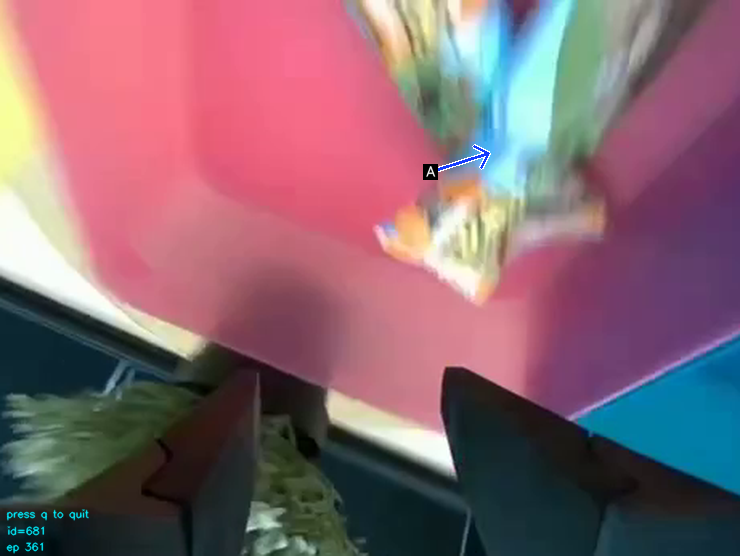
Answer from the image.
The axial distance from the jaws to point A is 4.7 cm.
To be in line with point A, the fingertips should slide 4.0 cm to the right.
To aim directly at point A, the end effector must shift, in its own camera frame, up.
